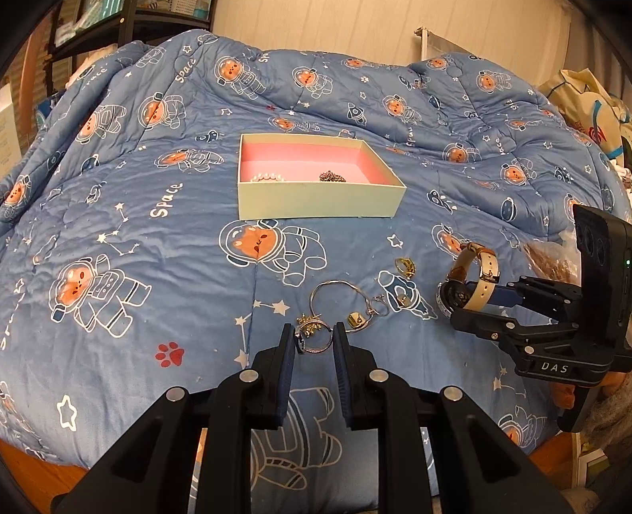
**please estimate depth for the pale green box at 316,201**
The camera depth at the pale green box at 316,201 is 26.7 centimetres.

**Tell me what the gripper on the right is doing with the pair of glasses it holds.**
The gripper on the right is holding a watch, not a pair of glasses.

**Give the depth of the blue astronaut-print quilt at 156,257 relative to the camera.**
The camera depth at the blue astronaut-print quilt at 156,257 is 19.5 centimetres.

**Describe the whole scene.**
Two black gripper jaws reach in from the bottom towards a few pieces of jewellery lying on a blue printed quilt. Behind the jewellery is an open, pale green box with a pink interior and a couple of small items inside. On the right, a second black gripper held by a hand is gripping a watch.

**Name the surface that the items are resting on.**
They are resting on a quilt spread out like bedding.

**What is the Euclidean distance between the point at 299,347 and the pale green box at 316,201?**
The 3D distance between the point at 299,347 and the pale green box at 316,201 comes to 16.2 centimetres.

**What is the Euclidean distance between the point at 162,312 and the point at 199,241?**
Going straight from the point at 162,312 to the point at 199,241 covers 8.6 centimetres.

